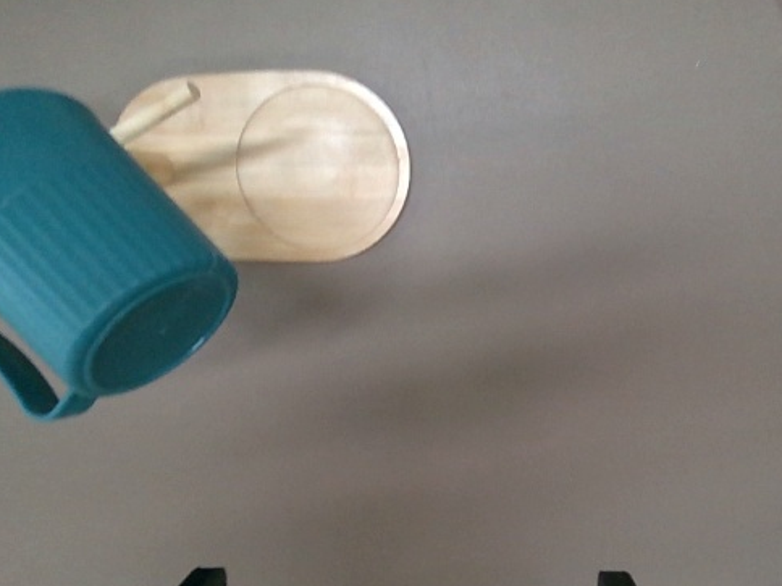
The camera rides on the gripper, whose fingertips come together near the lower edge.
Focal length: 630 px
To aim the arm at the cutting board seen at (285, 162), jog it 113 mm to the left and 170 mm up.
